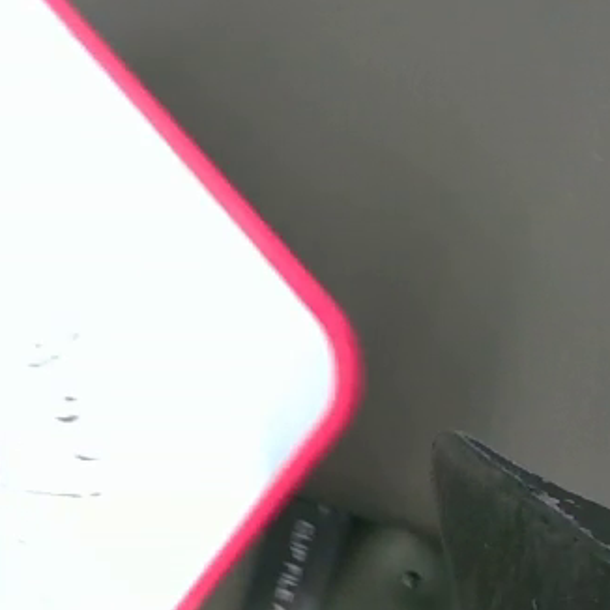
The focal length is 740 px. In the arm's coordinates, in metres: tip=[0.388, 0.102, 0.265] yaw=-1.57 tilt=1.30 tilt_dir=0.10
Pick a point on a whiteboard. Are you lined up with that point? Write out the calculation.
Whiteboard: pixel (66, 292)
Where the gripper would land if lowered straight down: (375, 575)
Error right in the image ≈ -0.102 m
Error up in the image ≈ 0.102 m
Image right, in the arm's axes = (cos(yaw), sin(yaw)) = (cos(-1.57), sin(-1.57)) = (0.001, -1.000)
Image up, in the arm's axes = (-sin(yaw), cos(yaw)) = (1.000, 0.001)
Move = error right × image right + error up × image up = -0.102 × (0.001, -1.000) + 0.102 × (1.000, 0.001) = (0.102, 0.102) m
New position = tip + move = (0.388, 0.102) + (0.102, 0.102) = (0.490, 0.204) m
Distance to move = √(0.102² + 0.102²) = 0.144 m
Lined up (within 0.02 m)? 0.144 ≥ 0.02, so no
